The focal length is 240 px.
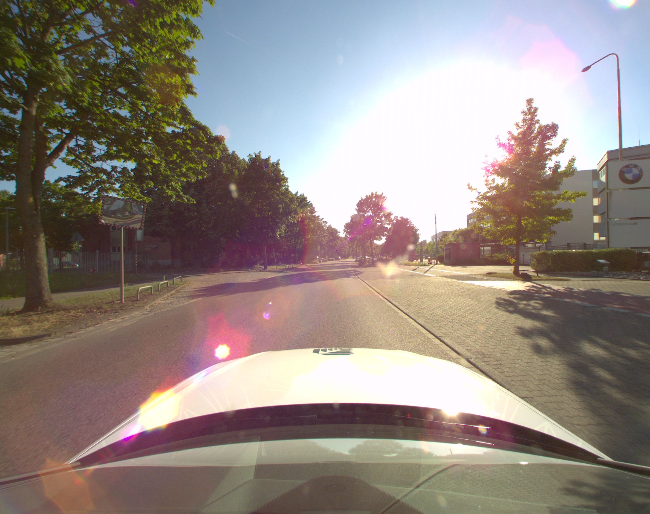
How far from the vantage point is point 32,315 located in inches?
248

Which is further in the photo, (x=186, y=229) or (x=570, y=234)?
(x=570, y=234)

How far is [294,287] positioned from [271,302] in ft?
13.0

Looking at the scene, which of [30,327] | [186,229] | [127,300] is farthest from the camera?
[186,229]

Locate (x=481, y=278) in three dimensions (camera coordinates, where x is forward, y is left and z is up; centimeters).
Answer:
(1360, -847, -126)

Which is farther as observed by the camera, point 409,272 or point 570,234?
point 570,234

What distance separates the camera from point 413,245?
61366mm

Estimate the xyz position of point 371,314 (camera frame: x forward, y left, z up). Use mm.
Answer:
(6427, -1101, -1531)

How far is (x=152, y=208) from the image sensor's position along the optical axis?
24.5 m

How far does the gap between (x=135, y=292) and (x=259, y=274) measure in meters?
12.7

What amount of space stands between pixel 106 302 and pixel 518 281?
666 inches

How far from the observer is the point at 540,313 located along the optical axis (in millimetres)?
5811

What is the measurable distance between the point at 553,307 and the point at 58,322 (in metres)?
12.4

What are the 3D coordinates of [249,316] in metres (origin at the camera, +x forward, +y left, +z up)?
(6.35, 2.10, -1.58)

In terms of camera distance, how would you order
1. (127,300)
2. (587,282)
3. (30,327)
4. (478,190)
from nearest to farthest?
(30,327) < (127,300) < (587,282) < (478,190)

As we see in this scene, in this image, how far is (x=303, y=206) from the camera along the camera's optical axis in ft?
139

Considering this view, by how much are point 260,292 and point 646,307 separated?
39.3 ft

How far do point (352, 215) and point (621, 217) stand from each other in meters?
27.5

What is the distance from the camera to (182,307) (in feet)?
26.9

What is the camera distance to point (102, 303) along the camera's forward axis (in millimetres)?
8101

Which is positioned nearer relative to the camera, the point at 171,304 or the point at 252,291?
the point at 171,304

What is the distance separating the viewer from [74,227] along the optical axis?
36.9m

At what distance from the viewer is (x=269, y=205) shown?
2539 centimetres
